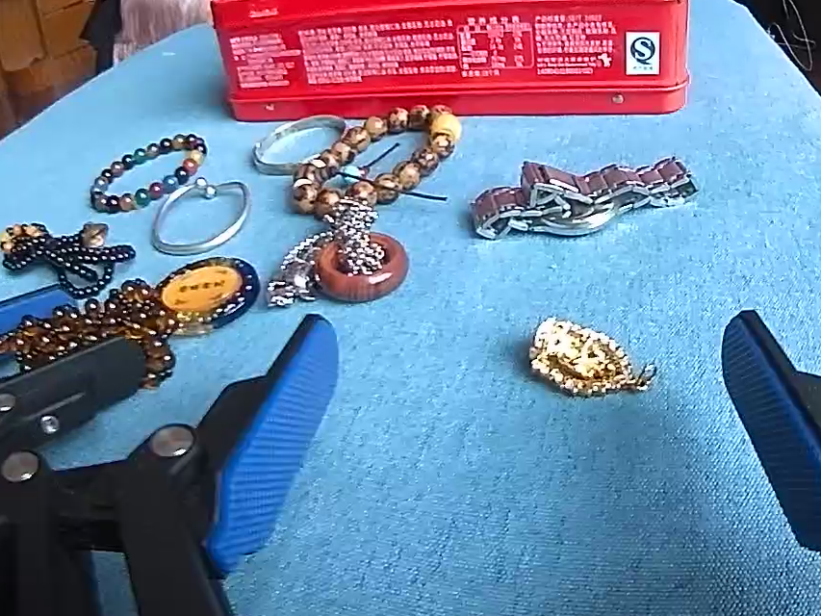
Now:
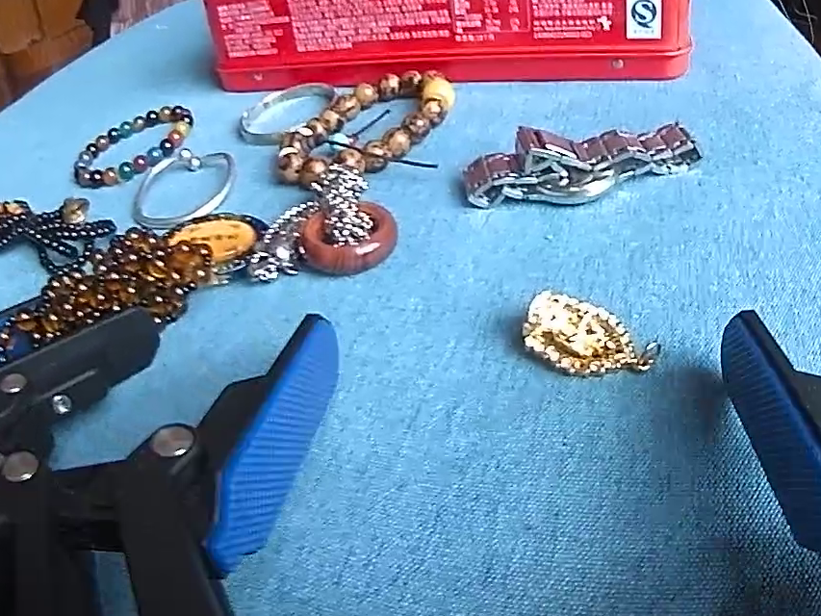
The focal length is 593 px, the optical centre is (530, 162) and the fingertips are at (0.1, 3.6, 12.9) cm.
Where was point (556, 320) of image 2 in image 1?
[560, 344]
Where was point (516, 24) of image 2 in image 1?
[520, 61]
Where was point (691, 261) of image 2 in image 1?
[686, 288]
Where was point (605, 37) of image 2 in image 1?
[606, 73]
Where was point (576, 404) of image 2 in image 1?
[578, 421]
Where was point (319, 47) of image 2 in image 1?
[329, 80]
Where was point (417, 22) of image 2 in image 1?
[425, 58]
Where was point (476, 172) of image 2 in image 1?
[484, 205]
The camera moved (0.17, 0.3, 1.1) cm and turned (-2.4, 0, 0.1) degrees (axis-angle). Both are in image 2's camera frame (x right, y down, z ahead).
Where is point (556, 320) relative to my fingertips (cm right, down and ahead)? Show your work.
Match in image 1: (560, 344)
Lens distortion: small
Corrected for the turn = (560, 344) rotated by (2.4, 0, -0.1) degrees = (560, 317)
Disparity in x = 560 - 556 = 4 px, too small to triangulate
Depth ≈ 13.1 cm
Right of the camera = (x - centre x) × depth / focal length = (556 - 530) × 13.1 / 593 = 0.6 cm
Down from the camera = (y - centre y) × depth / focal length = (320 - 162) × 13.1 / 593 = 3.5 cm
From the fingertips = (right, down, depth) - fingertips = (0.6, 3.5, 13.1) - (0.1, 3.6, 12.9) = (0.5, -0.1, 0.2) cm
Between the fingers? yes
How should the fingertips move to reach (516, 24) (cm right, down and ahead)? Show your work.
Match in image 1: (520, 61)
Lens distortion: too large to triangulate
Depth ≈ 25.4 cm
Right of the camera = (x - centre x) × depth / focal length = (516 - 530) × 25.4 / 593 = -0.6 cm
Down from the camera = (y - centre y) × depth / focal length = (24 - 162) × 25.4 / 593 = -5.9 cm
From the fingertips = (right, down, depth) - fingertips = (-0.6, -5.9, 25.4) - (0.1, 3.6, 12.9) = (-0.7, -9.5, 12.5) cm
Between the fingers? no
